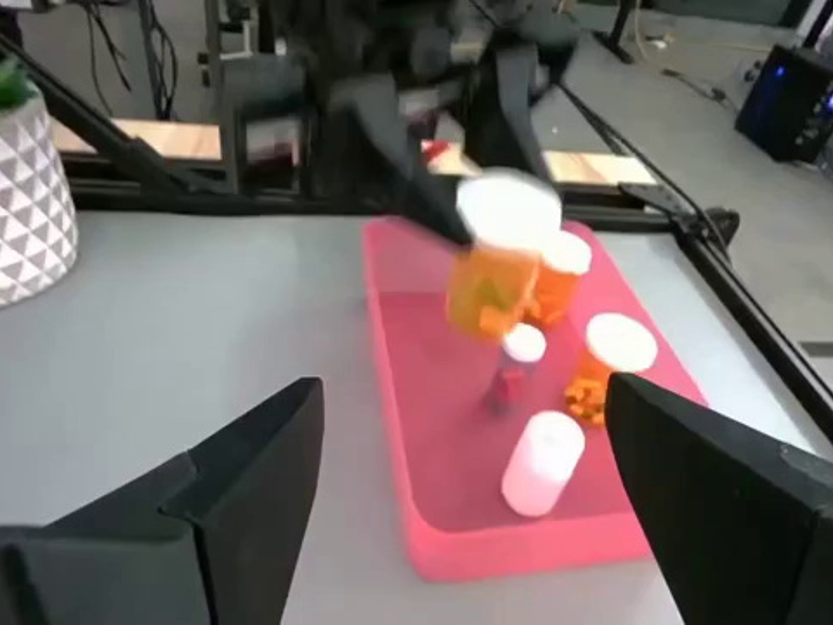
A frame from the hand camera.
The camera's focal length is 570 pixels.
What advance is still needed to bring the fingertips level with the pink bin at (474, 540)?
103 mm.
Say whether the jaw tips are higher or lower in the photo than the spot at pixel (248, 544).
Higher.
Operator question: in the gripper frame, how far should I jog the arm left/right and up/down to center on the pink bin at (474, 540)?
Right by 11 mm; down by 130 mm.
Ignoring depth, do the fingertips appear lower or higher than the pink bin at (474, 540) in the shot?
Higher.
